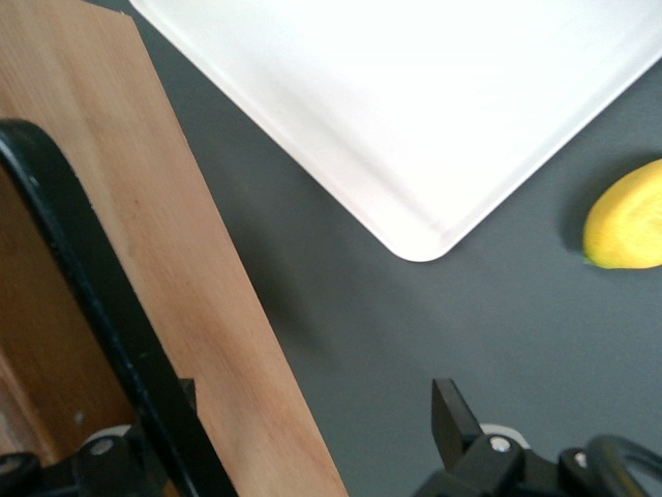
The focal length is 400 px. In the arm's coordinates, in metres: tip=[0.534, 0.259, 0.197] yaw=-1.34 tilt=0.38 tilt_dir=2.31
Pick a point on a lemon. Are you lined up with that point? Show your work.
Lemon: at (624, 222)
Going straight down, the gripper lands at: (406, 238)
Gap right in the picture ≈ 0.148 m
Gap up in the picture ≈ 0.031 m
Picture right, in the arm's axes = (cos(yaw), sin(yaw)) = (cos(-1.34), sin(-1.34)) = (0.229, -0.973)
Picture up, in the arm's axes = (-sin(yaw), cos(yaw)) = (0.973, 0.229)
Move = gap right × picture right + gap up × picture up = 0.148 × (0.229, -0.973) + 0.031 × (0.973, 0.229) = (0.064, -0.137) m
New position = tip + move = (0.534, 0.259) + (0.064, -0.137) = (0.598, 0.122) m
Distance to move = √(0.064² + (-0.137)²) = 0.151 m
Lined up (within 0.02 m)? 0.151 ≥ 0.02, so no
